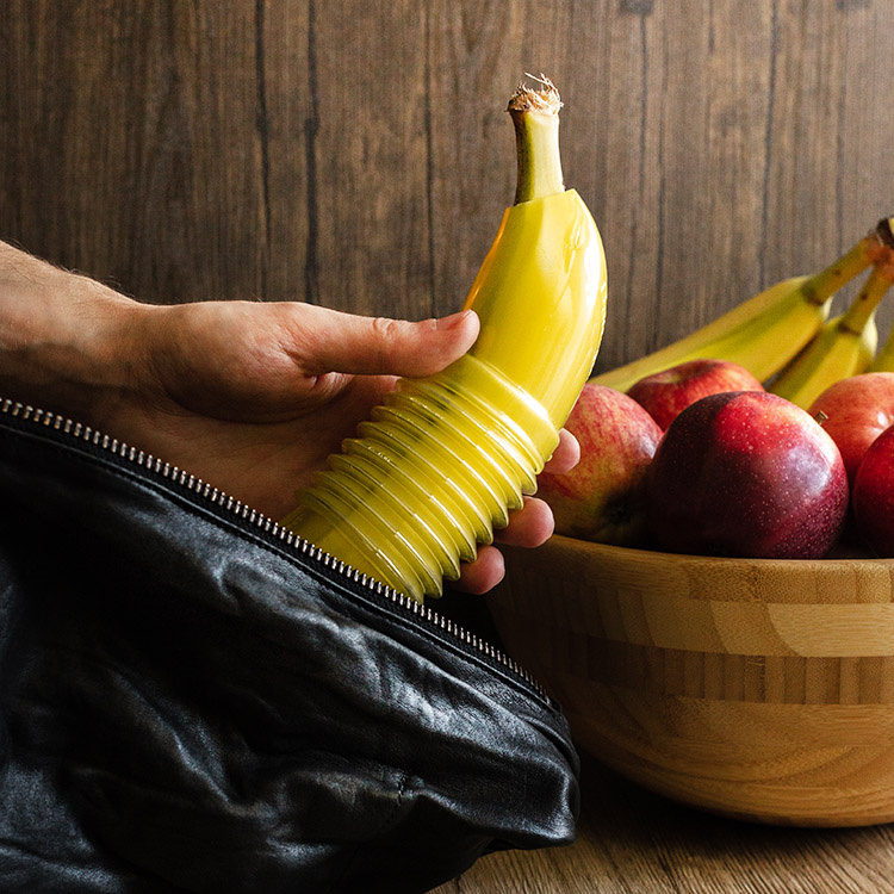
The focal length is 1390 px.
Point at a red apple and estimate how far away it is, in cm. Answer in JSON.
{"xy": [746, 482], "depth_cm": 54.4}
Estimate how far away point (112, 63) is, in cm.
73.1
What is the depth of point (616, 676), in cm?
55.8
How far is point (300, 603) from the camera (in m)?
0.421
